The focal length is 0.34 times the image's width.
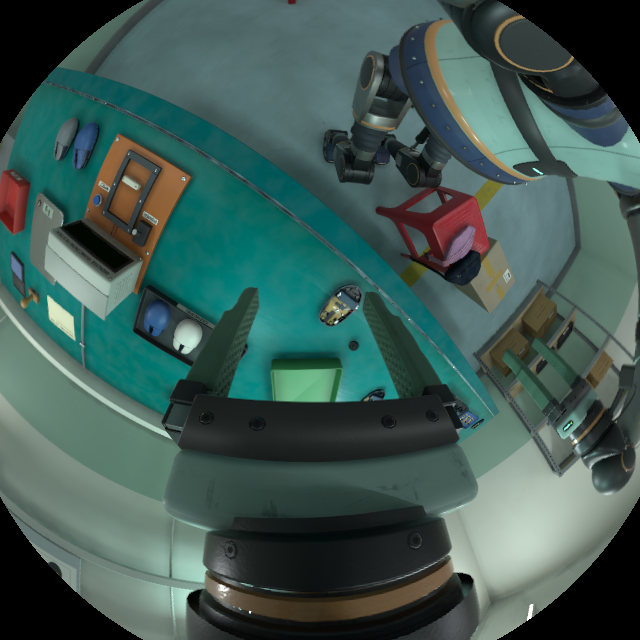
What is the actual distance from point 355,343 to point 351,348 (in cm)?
1.7

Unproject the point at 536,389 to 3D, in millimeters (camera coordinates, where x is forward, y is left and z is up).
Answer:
(162, -258, -83)

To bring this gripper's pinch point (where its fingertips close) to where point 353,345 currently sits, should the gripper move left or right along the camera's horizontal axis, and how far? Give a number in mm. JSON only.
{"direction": "right", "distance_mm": 85}

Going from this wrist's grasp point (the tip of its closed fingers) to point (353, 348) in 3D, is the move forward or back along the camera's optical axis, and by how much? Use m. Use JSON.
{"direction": "forward", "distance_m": 0.349}

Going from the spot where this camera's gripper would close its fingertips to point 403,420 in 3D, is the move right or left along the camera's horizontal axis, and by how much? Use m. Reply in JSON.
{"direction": "right", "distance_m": 0.031}

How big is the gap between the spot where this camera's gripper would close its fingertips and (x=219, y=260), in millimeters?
288

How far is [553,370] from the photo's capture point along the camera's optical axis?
1.343 m

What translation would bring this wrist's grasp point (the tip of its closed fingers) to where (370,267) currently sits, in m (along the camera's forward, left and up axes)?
(0.257, -0.107, 0.089)

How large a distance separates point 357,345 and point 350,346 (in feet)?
0.058

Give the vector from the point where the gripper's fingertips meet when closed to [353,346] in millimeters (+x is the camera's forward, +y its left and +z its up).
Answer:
(342, -85, -78)

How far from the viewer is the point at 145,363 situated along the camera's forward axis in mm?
468

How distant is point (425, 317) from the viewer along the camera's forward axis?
0.516 m

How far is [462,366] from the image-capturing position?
66.9 centimetres

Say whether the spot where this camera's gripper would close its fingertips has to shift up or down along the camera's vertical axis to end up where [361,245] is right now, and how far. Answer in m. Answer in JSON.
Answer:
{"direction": "up", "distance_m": 0.125}

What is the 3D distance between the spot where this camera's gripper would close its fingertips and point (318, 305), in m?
0.287

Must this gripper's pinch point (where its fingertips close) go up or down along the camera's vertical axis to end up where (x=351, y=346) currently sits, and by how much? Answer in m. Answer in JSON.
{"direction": "down", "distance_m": 0.079}

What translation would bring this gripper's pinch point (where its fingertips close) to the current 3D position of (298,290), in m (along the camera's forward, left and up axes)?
(0.262, 0.036, 0.042)

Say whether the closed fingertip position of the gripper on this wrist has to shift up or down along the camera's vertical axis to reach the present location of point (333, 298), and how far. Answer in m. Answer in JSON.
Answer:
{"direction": "up", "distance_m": 0.027}

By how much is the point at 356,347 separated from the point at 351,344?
1.4 centimetres

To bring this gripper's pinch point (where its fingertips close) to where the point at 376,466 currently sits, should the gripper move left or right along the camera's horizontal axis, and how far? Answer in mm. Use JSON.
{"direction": "right", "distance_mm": 20}
